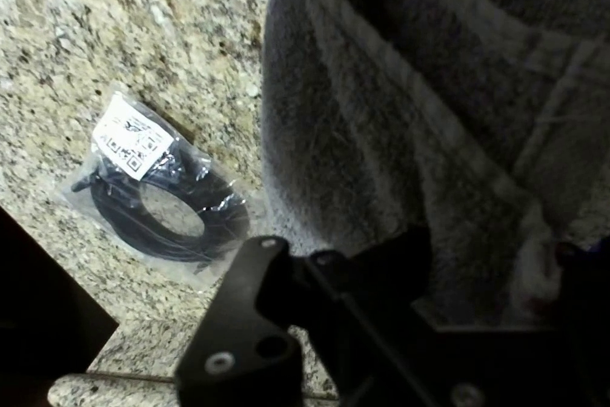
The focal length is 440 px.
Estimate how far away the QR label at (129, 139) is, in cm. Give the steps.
Real size ≈ 5.3 cm
Endpoints: (102, 116), (156, 161)
Size in pixels = √((156 - 102)² + (161 - 116)²) = 70 px
Depth = focal length · real size / size in pixels = 440 · 5.3 / 70 = 33.3 cm
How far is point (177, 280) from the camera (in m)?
0.504
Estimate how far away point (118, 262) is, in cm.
51.3
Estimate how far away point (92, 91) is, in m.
0.355
